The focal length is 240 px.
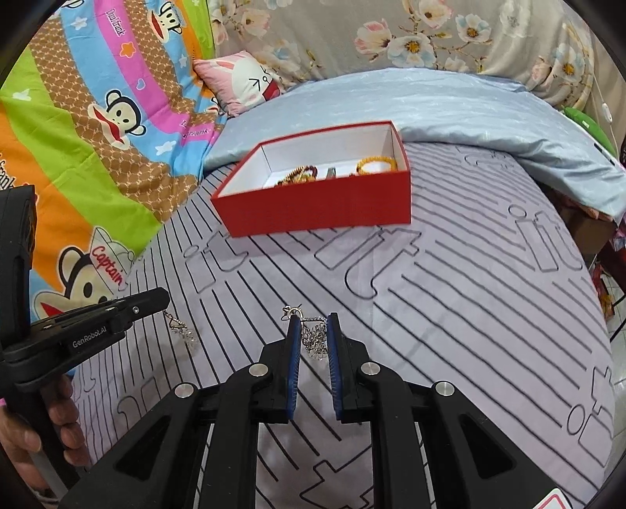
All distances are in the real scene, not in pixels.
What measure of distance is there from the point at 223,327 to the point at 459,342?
0.210 metres

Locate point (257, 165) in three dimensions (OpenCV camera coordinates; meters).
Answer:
(-0.095, -0.163, 0.376)

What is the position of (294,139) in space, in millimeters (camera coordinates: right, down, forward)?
(-33, -207, 368)

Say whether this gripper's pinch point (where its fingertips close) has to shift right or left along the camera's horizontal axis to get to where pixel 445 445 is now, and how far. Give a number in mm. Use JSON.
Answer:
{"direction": "right", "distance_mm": 32}

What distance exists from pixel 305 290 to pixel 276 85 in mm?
1181

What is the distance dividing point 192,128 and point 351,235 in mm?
702

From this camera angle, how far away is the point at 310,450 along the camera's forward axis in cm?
13.1

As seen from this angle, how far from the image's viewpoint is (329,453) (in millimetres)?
127

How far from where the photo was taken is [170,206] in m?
0.504

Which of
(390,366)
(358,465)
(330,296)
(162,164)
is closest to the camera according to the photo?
(358,465)

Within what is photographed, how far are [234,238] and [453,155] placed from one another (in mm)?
365

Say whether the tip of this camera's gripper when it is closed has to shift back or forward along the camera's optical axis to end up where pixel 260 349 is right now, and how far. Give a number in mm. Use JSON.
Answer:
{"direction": "forward", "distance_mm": 67}

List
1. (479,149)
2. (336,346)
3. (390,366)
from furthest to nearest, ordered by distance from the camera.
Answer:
(479,149) → (390,366) → (336,346)

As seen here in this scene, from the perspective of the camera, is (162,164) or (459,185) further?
(162,164)

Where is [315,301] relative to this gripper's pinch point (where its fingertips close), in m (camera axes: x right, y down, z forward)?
(0.000, -0.003, 0.087)

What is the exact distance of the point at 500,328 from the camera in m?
0.145

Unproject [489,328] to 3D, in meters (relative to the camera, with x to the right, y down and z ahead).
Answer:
(0.138, 0.051, 0.150)

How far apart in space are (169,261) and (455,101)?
75.6 centimetres

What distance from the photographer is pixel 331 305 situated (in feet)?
0.684

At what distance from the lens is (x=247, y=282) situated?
0.828ft

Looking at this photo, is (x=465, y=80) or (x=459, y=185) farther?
(x=465, y=80)

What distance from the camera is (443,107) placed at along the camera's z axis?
0.429 m

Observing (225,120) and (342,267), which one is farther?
(225,120)

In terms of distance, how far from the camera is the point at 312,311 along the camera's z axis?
0.210m

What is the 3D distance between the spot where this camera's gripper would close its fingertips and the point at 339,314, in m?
0.075

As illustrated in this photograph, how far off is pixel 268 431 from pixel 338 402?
12.3cm

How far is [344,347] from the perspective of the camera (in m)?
0.086
